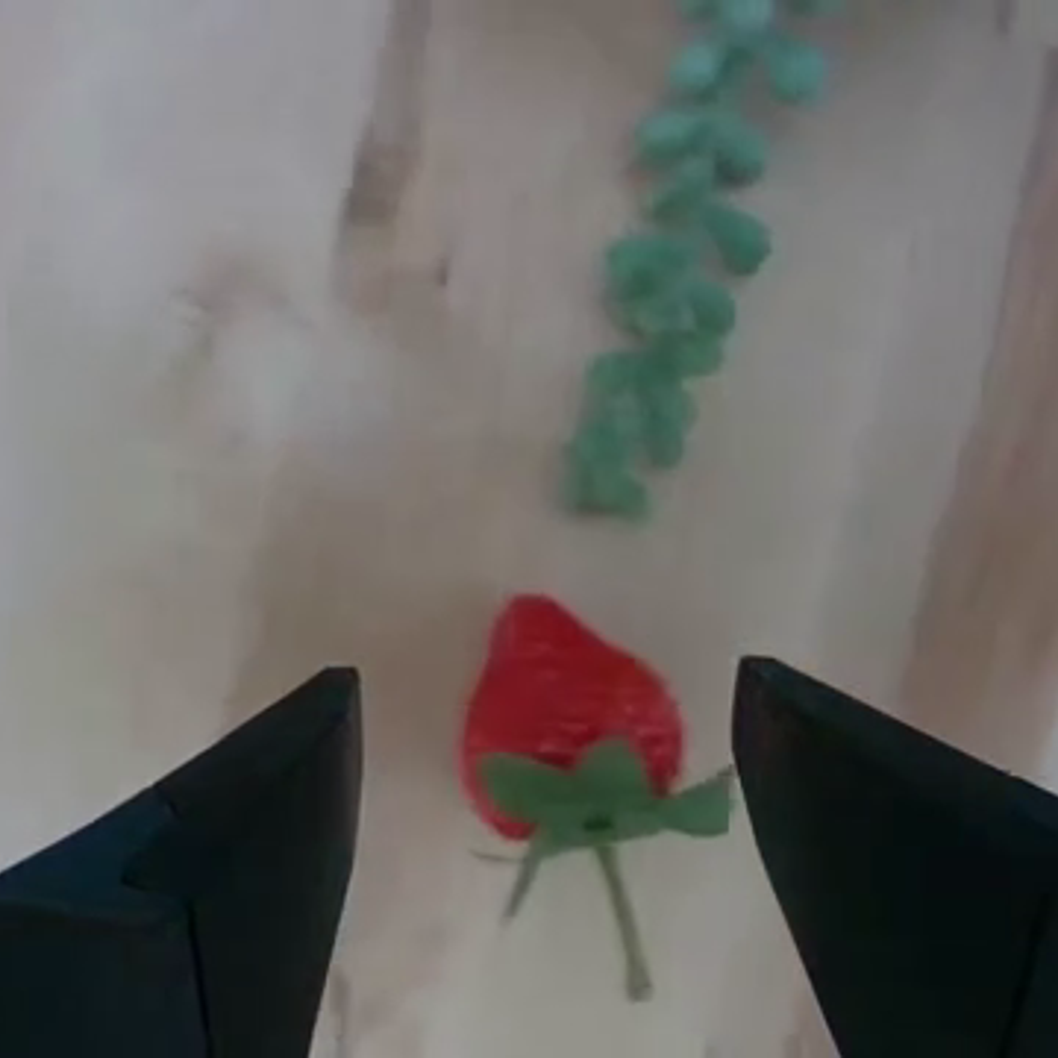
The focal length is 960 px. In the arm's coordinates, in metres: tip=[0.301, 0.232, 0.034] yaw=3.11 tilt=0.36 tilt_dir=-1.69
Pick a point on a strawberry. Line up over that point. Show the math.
Strawberry: pixel (574, 718)
Going straight down, the gripper lands at: (528, 682)
Offset right in the image ≈ 0.005 m
Offset up in the image ≈ -0.005 m
Image right, in the arm's axes = (cos(yaw), sin(yaw)) = (cos(3.11), sin(3.11)) = (-1.000, 0.032)
Image up, in the arm's axes = (-sin(yaw), cos(yaw)) = (-0.032, -1.000)
Move = offset right * image right + offset up * image up = 0.005 * (-1.000, 0.032) + (-0.005) * (-0.032, -1.000) = (-0.005, 0.005) m
Target = tip + move = (0.301, 0.232) + (-0.005, 0.005) = (0.296, 0.237) m
Length of the move = sqrt((-0.005)^2 + 0.005^2) = 0.007 m
Already lined up (within 0.02 m)? 0.007 < 0.02, so yes
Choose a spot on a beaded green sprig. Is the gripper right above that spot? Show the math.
Beaded green sprig: pixel (697, 248)
Going straight down, the gripper lands at: (528, 682)
Offset right in the image ≈ 0.026 m
Offset up in the image ≈ 0.062 m
Image right, in the arm's axes = (cos(yaw), sin(yaw)) = (cos(3.11), sin(3.11)) = (-1.000, 0.032)
Image up, in the arm's axes = (-sin(yaw), cos(yaw)) = (-0.032, -1.000)
Move = offset right * image right + offset up * image up = 0.026 * (-1.000, 0.032) + 0.062 * (-0.032, -1.000) = (-0.028, -0.061) m
Target = tip + move = (0.301, 0.232) + (-0.028, -0.061) = (0.273, 0.171) m
Length of the move = sqrt((-0.028)^2 + (-0.061)^2) = 0.067 m
Lined up (within 0.02 m)? 0.067 >= 0.02, so no
